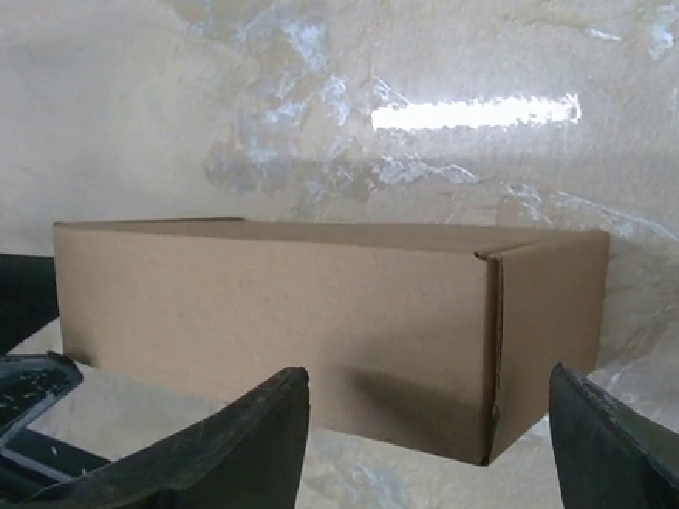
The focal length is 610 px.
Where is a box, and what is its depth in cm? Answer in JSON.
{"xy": [427, 331], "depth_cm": 13.9}
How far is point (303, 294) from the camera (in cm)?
15.8
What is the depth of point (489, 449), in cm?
13.7
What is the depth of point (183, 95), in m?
0.309
